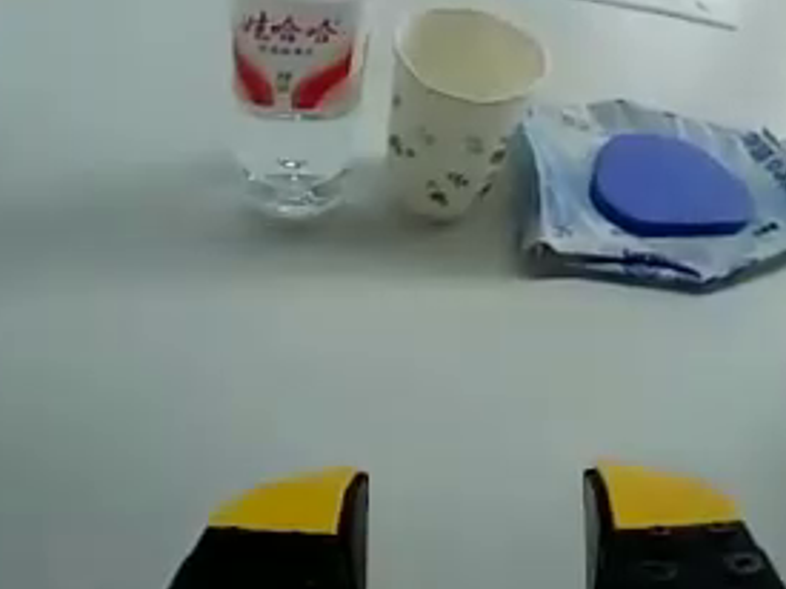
Query: open gripper how much for the paper cup?
[A] 0.031 m
[B] 0.052 m
[C] 0.088 m
Result: B
Query: What is the longest dimension of the paper cup?
[A] 0.053 m
[B] 0.095 m
Result: B
Query: What's the distance to the paper cup from the camera position?
[A] 0.278 m
[B] 0.078 m
[C] 0.147 m
Result: A
